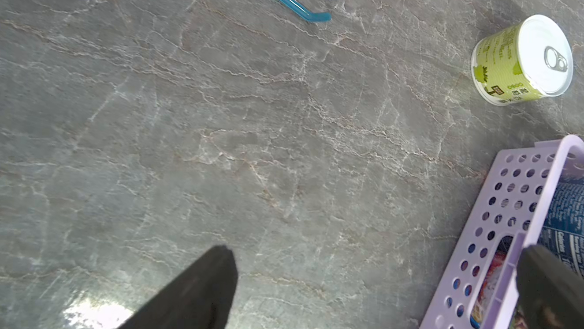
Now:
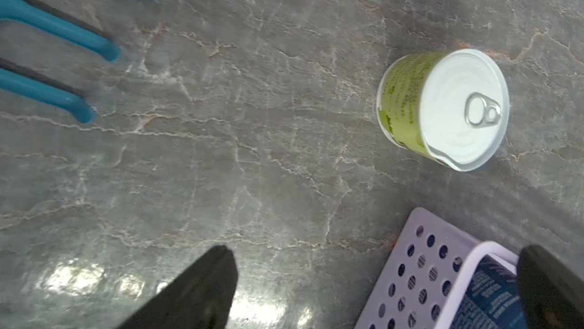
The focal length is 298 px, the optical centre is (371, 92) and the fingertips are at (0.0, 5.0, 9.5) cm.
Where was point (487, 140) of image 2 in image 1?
[560, 81]
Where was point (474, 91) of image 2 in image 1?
[548, 45]
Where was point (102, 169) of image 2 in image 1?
[315, 62]
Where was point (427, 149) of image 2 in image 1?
[523, 73]
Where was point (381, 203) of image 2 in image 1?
[475, 141]
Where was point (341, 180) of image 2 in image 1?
[449, 114]
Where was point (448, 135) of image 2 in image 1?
[535, 70]
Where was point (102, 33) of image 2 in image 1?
out of view
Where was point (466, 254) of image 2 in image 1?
[557, 149]
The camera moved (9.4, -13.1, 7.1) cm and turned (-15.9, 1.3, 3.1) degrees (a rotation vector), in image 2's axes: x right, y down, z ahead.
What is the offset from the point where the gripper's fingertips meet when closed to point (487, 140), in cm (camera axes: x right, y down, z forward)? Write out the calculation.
In image 1: (560, 81)
Lens distortion: small
With the camera's turn undone = (560, 81) rotated by (15.9, -1.3, -3.1) degrees = (558, -15)
Shift in y = -15 - 140 = -155 px
Pixels from centre = -15 - 92 = -107 px
Depth = (focal length * move down - pixels from centre * move ahead) / shift = (298 * (-13.1) - (-107) * 7.1) / (-155) = (-3903.8 - (-759.7)) / (-155) = -3144.1 / (-155) = 20.3 cm
Right of the camera: about 7.9 cm
Down from the camera: about 3.0 cm
From the fingertips = (right, down, depth) - fingertips = (7.9, 3.0, 20.3) - (0.0, 5.0, 9.5) = (7.9, -2.0, 10.8) cm
Is that point where the fingertips would close? no
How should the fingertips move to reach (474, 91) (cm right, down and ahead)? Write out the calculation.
In image 1: (548, 45)
Lens distortion: small
With the camera's turn undone = (548, 45) rotated by (15.9, -1.3, -3.1) degrees = (549, -55)
Shift in y = -55 - 91 = -146 px
Pixels from centre = -55 - 92 = -147 px
Depth = (focal length * move down - pixels from centre * move ahead) / shift = (298 * (-13.1) - (-147) * 7.1) / (-146) = (-3903.8 - (-1043.7)) / (-146) = -2860.1 / (-146) = 19.6 cm
Right of the camera = (x - centre x) * depth / focal length = (474 - 371) * 19.6 / 298 = 6.8 cm
Down from the camera = (y - centre y) * depth / focal length = (91 - 92) * 19.6 / 298 = -0.1 cm
From the fingertips = (right, down, depth) - fingertips = (6.8, -0.1, 19.6) - (0.0, 5.0, 9.5) = (6.8, -5.1, 10.1) cm
Is that point where the fingertips would close? no
